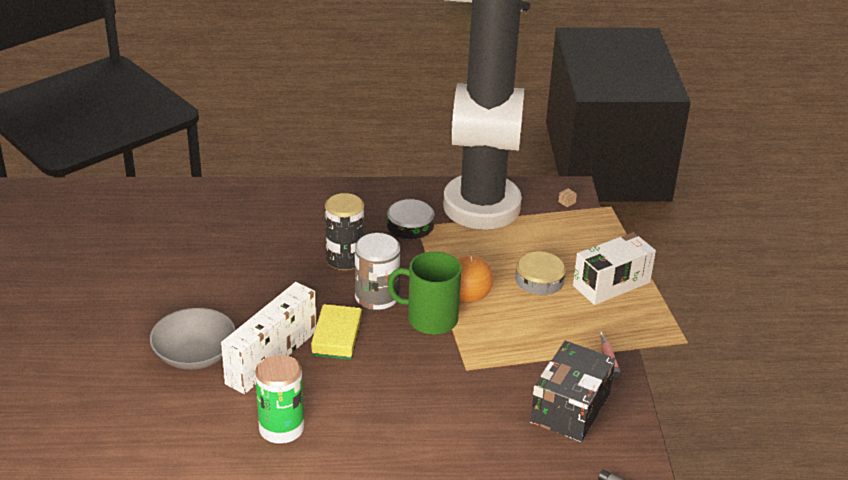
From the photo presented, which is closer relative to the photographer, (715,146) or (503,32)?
(503,32)

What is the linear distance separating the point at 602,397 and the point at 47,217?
1057mm

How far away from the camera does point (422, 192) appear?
2354mm

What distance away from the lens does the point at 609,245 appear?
211.7cm

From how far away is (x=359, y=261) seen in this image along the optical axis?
2028 mm

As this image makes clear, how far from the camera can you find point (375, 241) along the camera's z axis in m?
2.045

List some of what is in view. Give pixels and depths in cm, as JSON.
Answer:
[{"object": "bowl", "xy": [191, 338], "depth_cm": 200.0}, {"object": "marker", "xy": [609, 352], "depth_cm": 198.6}]

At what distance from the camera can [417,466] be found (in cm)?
180.1

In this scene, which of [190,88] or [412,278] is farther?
[190,88]

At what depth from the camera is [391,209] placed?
224.5 centimetres

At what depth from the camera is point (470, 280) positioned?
6.724 ft

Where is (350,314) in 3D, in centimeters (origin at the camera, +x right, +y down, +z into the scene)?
(-11.9, 12.1, 202.4)

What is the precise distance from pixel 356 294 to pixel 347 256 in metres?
0.085

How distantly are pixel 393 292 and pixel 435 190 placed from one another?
371mm

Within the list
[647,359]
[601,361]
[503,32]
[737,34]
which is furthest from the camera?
[737,34]

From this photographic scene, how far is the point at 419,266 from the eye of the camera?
203.5 cm

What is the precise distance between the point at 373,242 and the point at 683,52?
9.161 feet

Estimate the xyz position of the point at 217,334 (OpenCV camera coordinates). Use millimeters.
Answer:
(-330, 151, 1998)
